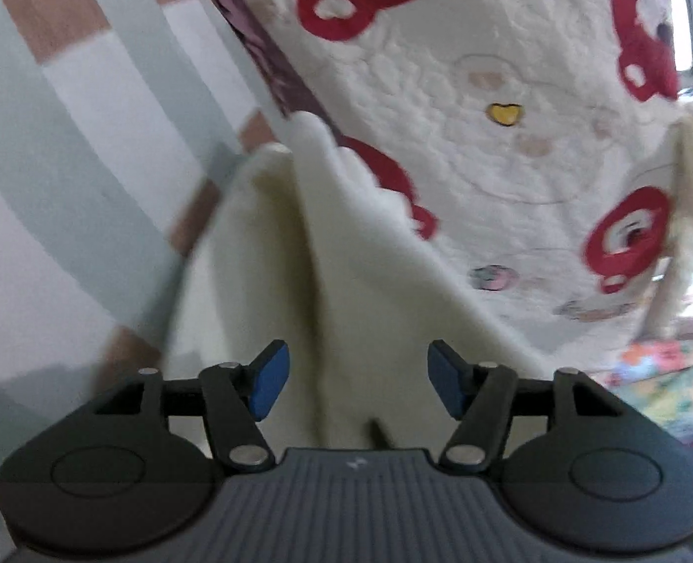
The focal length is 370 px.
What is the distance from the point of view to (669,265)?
0.510 m

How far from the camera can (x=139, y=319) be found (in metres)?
0.180

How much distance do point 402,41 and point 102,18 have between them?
28.8 cm

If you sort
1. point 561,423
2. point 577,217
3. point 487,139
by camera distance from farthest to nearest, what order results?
point 577,217 > point 487,139 > point 561,423

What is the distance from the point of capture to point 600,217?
18.14 inches

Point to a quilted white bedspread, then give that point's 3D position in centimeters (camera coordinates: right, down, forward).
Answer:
(524,155), at (22.2, -15.7, 40.1)

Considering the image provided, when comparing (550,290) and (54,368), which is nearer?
(54,368)

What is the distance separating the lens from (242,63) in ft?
1.021

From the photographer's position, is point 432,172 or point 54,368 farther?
point 432,172

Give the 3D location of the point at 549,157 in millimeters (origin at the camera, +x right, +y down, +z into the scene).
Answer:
(259, -157, 399)

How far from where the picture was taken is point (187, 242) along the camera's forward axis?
22.4 centimetres

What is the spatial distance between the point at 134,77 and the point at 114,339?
0.167 metres

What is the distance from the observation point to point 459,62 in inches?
12.94

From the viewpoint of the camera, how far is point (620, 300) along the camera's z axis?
60.0cm

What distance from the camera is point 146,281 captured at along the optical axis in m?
0.189

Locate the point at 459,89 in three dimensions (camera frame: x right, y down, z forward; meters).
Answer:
(0.124, -0.212, 0.353)

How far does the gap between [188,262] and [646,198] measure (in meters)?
0.632

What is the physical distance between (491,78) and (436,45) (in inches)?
2.84
